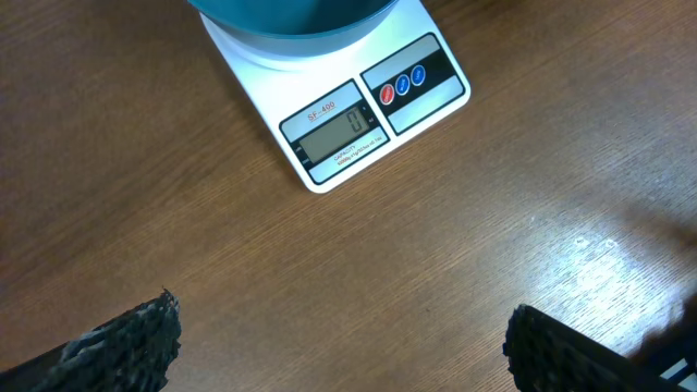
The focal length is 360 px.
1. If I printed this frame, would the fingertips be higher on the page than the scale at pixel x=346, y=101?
No
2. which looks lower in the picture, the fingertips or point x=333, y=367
Point x=333, y=367
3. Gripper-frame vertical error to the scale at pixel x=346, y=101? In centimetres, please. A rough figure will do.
Up 2 cm
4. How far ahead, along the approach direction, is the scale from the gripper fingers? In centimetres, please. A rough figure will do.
20 cm
